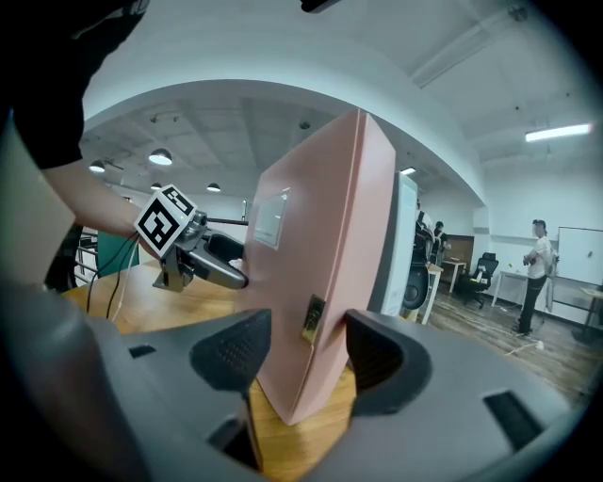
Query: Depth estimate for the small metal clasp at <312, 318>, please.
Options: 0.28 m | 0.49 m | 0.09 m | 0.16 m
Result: 0.09 m
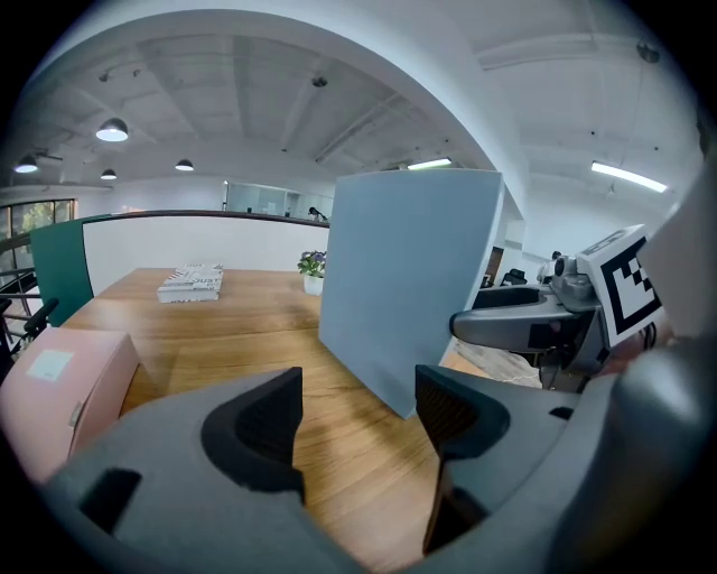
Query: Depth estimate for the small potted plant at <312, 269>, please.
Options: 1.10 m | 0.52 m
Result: 0.52 m
